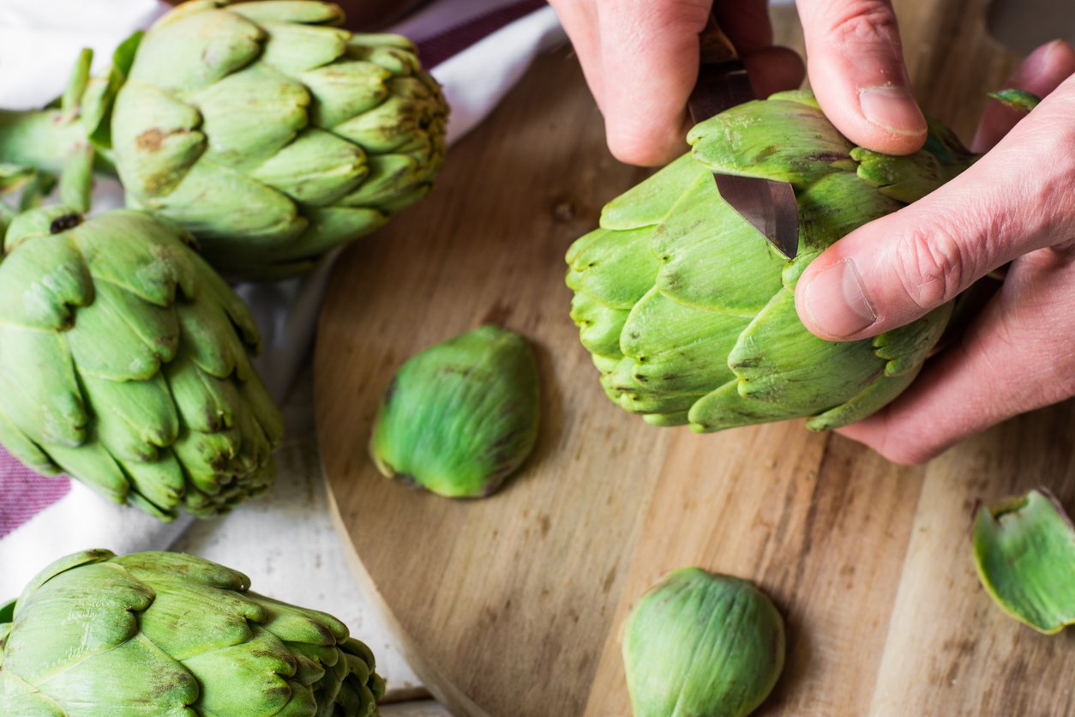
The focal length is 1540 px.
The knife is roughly 1.7 centimeters across.
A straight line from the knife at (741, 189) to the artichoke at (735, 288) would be 1.9 centimeters long.
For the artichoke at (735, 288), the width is 6.2 centimeters.
